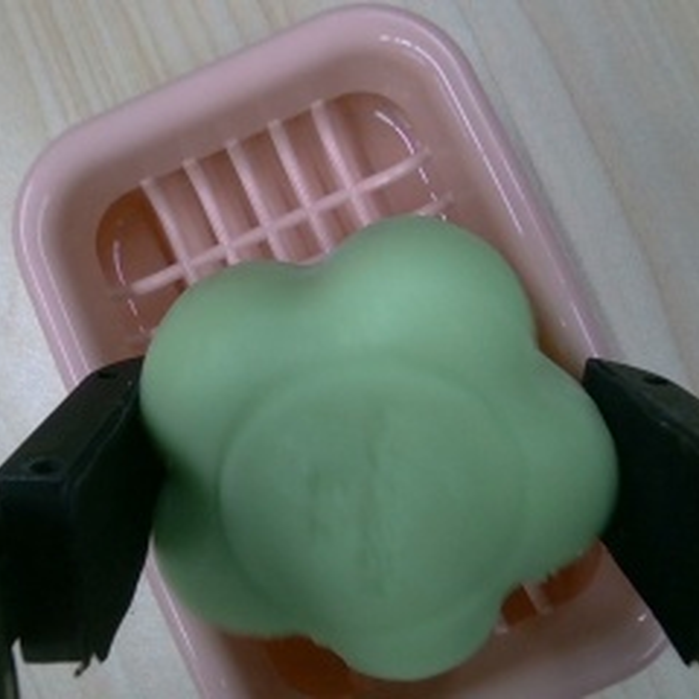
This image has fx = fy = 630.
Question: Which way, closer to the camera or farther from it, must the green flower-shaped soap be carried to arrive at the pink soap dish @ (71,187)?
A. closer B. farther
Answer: B.

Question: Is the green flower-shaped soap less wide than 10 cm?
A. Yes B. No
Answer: A.

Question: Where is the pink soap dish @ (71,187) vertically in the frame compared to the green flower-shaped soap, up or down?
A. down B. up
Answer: B.

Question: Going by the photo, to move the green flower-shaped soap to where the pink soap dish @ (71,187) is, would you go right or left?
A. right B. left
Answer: B.

